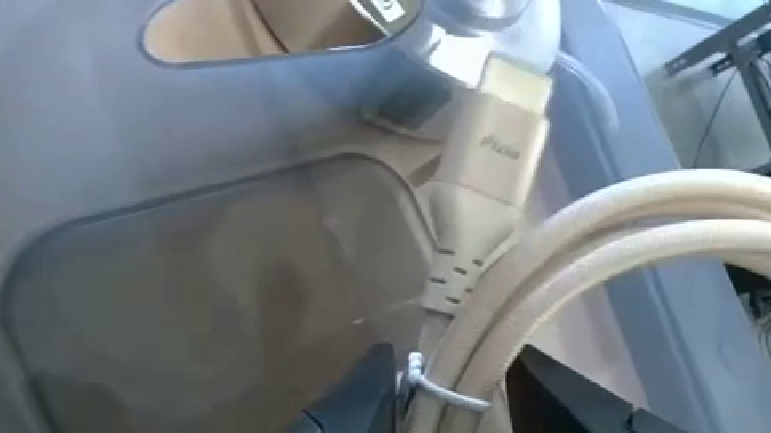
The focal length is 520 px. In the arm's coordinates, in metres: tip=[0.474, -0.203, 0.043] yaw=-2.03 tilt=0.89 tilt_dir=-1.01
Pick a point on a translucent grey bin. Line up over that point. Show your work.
Translucent grey bin: at (194, 302)
Where the gripper would land: (352, 402)
Error right in the image ≈ -0.047 m
Error up in the image ≈ 0.020 m
Image right, in the arm's axes = (cos(yaw), sin(yaw)) = (cos(-2.03), sin(-2.03)) = (-0.443, -0.896)
Image up, in the arm's axes = (-sin(yaw), cos(yaw)) = (0.896, -0.443)
Move = error right × image right + error up × image up = -0.047 × (-0.443, -0.896) + 0.020 × (0.896, -0.443) = (0.039, 0.033) m
Target = tip + move = (0.474, -0.203) + (0.039, 0.033) = (0.513, -0.170) m
Length of the move = √(0.039² + 0.033²) = 0.051 m
Lined up before the move (within 0.02 m)? 0.051 ≥ 0.02, so no
